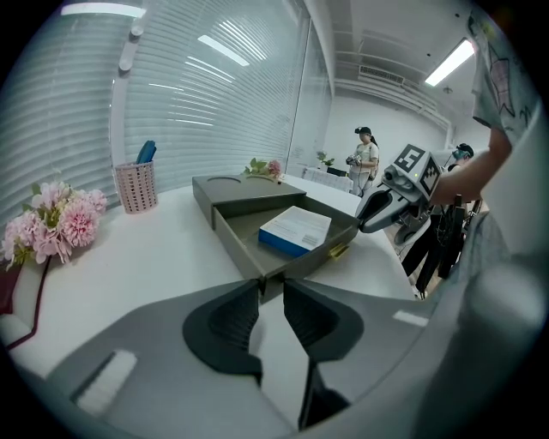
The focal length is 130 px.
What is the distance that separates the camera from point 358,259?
0.183 meters

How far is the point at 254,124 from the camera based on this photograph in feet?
1.865

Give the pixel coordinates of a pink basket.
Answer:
(137, 183)

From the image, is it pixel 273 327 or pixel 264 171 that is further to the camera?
pixel 264 171

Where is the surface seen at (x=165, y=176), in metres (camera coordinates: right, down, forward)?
(-0.311, -0.121, 0.312)

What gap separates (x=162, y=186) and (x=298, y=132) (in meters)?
1.217

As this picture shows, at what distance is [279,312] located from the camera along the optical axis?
9.8 cm

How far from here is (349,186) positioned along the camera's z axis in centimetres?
157.5

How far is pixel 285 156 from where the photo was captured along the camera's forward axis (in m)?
1.031

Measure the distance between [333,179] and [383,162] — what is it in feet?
6.720

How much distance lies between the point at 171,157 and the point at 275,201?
341 millimetres

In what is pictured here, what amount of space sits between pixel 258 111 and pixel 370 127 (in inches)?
128.59

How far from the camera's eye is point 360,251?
0.204 meters

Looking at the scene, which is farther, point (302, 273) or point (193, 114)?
point (193, 114)

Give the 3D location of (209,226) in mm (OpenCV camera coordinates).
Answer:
(-104, 17, 210)

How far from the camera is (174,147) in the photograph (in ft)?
0.998

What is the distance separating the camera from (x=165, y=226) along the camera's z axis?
0.183 meters

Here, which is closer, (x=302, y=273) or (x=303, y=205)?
(x=302, y=273)
